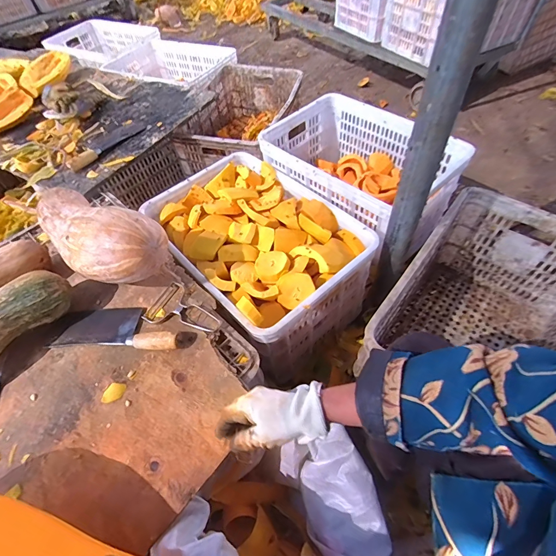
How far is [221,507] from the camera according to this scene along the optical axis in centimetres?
57.2

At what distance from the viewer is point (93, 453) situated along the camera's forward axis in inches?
19.79

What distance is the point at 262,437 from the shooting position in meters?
0.40

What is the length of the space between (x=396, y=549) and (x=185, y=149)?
3.909 ft

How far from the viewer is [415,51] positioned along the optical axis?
4.598 feet

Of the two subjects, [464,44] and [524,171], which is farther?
[524,171]

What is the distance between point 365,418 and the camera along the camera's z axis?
37.8cm

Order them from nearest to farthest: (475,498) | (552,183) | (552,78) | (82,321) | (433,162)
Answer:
1. (475,498)
2. (433,162)
3. (82,321)
4. (552,183)
5. (552,78)

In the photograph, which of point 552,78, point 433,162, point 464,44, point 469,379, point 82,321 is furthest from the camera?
point 552,78

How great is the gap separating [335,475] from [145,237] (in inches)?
19.87

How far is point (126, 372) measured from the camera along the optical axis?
571 millimetres

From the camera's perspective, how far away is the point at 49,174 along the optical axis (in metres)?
0.90

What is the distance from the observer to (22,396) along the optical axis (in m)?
0.56

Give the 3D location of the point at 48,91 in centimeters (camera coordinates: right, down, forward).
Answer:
(-73.1, -59.5, 106.2)

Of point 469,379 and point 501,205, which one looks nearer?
point 469,379

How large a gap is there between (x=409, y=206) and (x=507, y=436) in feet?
1.47

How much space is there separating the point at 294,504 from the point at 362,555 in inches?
5.97

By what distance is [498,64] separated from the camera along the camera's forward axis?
1533 mm

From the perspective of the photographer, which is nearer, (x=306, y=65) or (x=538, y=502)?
(x=538, y=502)

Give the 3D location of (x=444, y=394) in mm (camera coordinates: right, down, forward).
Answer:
(172, 120, 344)

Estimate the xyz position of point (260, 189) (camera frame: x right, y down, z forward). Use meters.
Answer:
(-0.046, -0.228, 0.861)

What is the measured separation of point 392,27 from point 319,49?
0.69 m

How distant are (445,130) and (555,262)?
51.2cm
